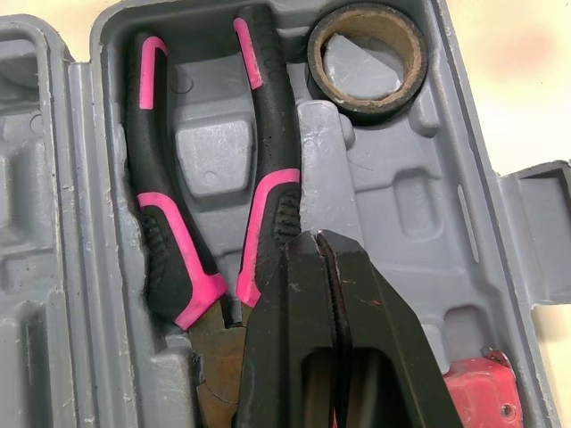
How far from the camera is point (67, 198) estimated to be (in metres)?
0.11

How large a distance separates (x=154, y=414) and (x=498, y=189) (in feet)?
0.41

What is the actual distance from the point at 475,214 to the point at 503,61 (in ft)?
0.22

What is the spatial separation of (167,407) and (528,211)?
0.12m

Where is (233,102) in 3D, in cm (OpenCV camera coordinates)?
(-1.9, -4.0, 12.3)

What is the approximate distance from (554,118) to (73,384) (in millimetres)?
183

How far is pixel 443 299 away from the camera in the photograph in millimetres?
111

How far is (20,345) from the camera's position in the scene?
10.5 cm

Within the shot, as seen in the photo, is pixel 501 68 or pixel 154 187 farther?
pixel 501 68

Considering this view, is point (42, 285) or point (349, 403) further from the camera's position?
point (42, 285)

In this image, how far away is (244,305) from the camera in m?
0.10

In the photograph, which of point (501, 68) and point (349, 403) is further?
point (501, 68)

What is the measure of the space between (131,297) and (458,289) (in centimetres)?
10.2

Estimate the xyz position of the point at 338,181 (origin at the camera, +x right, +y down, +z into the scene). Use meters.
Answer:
(0.016, -0.011, 0.114)

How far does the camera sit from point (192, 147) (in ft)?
0.39

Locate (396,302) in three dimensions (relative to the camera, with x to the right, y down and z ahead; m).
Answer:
(0.020, 0.017, 0.066)

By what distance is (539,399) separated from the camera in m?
0.10

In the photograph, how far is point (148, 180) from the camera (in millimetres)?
109

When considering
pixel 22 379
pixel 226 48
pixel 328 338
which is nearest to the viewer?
pixel 328 338

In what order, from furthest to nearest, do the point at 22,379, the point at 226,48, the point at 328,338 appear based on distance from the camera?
the point at 226,48, the point at 22,379, the point at 328,338

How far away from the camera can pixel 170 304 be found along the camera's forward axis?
0.335 feet

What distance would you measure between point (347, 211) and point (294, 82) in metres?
0.05

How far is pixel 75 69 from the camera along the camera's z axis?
0.11m
